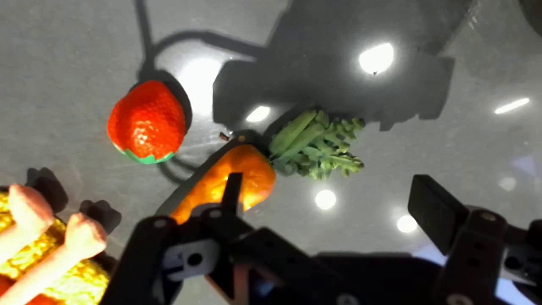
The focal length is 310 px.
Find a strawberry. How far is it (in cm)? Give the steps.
Pixel: (145, 125)
Endpoints: (124, 97), (172, 155)
Size in pixels = sqrt((172 - 124)^2 + (155 - 97)^2) = 75 px
Physical size: about 4.4 cm
Depth = focal length * physical size / size in pixels = 310 * 4.4 / 75 = 18.2 cm
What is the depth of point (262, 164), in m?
0.204
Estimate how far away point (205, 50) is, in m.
0.203
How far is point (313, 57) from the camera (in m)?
0.210
